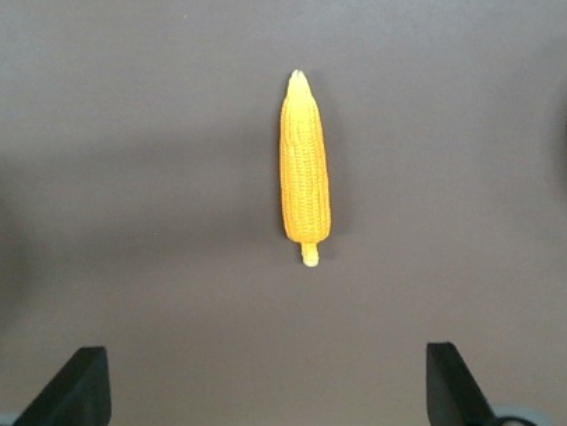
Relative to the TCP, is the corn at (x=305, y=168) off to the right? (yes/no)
yes
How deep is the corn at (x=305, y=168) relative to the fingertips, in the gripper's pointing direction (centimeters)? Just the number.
38.6
